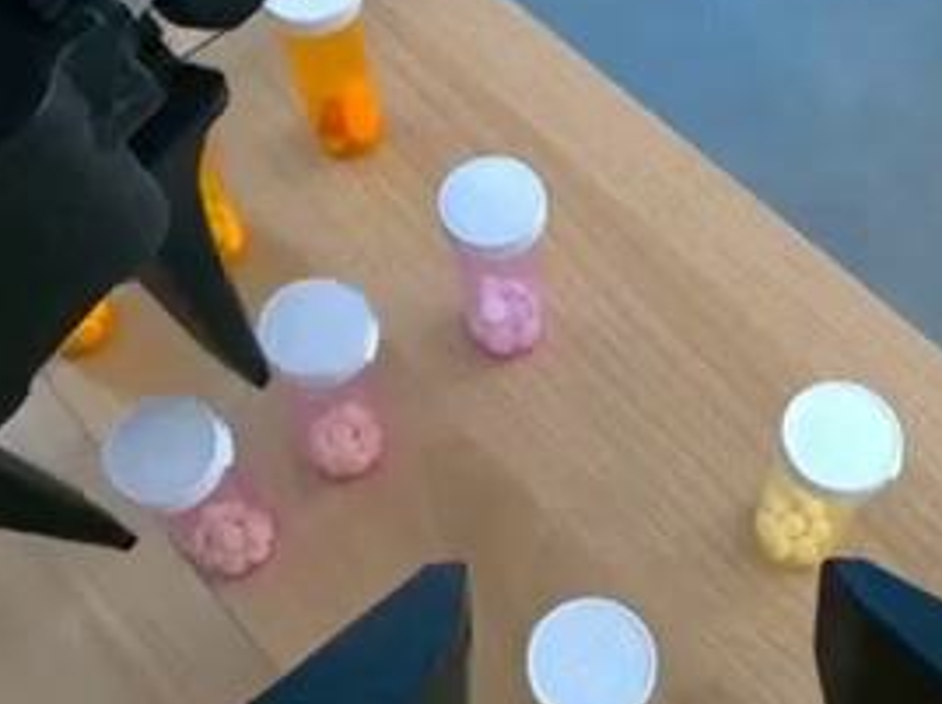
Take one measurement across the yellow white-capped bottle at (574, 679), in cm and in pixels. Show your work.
Actual size ≈ 2.6 cm
Endpoints: (527, 679), (656, 679)
Size in pixels = 656 - 527 = 129 px
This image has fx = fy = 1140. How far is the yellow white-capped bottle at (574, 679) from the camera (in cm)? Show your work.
Distance from the camera = focal length × actual size / size in pixels = 1140 × 2.6 / 129 = 23.0 cm
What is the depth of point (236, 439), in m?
0.319
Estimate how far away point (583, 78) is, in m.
0.374
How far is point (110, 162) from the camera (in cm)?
17.0
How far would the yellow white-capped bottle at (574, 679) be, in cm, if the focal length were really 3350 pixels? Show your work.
Distance from the camera = focal length × actual size / size in pixels = 3350 × 2.6 / 129 = 67.5 cm
